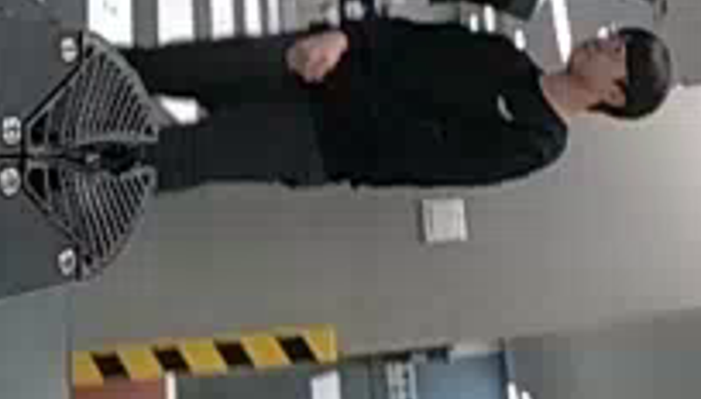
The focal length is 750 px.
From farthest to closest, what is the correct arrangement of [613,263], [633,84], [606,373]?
[606,373] > [613,263] > [633,84]

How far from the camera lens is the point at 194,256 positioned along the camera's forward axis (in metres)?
2.286

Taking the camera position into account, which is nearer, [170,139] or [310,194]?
[170,139]

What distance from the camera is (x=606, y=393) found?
22.640ft

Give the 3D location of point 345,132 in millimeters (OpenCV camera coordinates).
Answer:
(-10, -159, 1746)

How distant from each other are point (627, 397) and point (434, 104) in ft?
17.365

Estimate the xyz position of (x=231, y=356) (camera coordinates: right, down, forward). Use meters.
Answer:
(-0.345, 0.457, 2.238)

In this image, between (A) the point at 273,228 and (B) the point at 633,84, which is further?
(A) the point at 273,228

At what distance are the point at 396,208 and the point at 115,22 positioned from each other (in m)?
1.413

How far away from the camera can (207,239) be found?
7.521 ft

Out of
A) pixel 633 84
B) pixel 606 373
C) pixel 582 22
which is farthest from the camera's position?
pixel 606 373

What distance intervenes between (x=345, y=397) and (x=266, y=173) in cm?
747.9

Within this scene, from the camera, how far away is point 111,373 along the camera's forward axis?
7.498ft

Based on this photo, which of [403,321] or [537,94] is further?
[403,321]

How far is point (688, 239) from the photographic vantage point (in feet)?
7.008

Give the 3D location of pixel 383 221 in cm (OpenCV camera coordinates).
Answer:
(10.1, 6.5, 224.8)

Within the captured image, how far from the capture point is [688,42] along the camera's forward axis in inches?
154.68

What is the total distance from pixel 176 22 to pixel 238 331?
2001 millimetres

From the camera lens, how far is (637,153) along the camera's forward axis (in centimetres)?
220.3

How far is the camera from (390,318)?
7.198ft

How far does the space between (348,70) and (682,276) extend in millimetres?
1160

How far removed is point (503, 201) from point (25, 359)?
1396 millimetres

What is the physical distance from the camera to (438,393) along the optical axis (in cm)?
1230.1
